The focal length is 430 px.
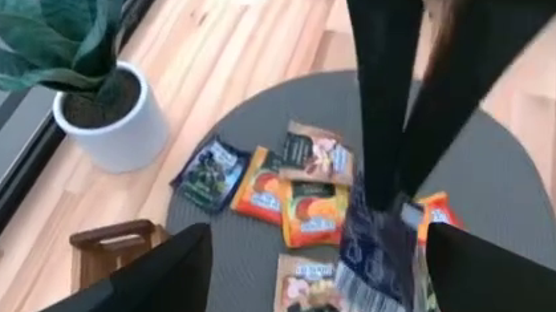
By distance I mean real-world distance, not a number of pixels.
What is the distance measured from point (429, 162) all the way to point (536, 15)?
37mm

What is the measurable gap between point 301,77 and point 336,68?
0.145 feet

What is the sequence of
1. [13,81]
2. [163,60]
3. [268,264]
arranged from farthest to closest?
1. [163,60]
2. [268,264]
3. [13,81]

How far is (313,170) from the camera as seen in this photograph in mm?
432

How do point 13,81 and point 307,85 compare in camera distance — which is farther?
point 307,85

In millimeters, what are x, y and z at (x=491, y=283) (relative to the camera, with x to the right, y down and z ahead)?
(39, 23, 77)

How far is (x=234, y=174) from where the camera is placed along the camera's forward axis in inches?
17.47

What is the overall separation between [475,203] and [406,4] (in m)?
0.372

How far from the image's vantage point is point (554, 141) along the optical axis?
0.442 meters

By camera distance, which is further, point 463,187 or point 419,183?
point 463,187

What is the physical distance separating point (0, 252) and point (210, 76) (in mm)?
293

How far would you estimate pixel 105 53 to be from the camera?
0.352 metres

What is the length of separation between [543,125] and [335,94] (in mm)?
225

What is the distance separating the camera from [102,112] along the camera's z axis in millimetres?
424

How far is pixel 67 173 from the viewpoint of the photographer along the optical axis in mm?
471

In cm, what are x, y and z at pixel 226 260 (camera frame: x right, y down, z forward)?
(-4.9, 9.9, 40.3)

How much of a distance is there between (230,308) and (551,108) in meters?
0.399

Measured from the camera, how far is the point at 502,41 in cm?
8.3

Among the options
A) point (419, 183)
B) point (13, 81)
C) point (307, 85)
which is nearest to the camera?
point (419, 183)

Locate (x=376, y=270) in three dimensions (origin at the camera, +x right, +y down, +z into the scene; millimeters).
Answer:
(28, 32, 121)

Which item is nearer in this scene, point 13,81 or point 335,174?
point 13,81

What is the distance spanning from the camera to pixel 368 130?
10.0cm

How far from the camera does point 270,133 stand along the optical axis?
0.474m
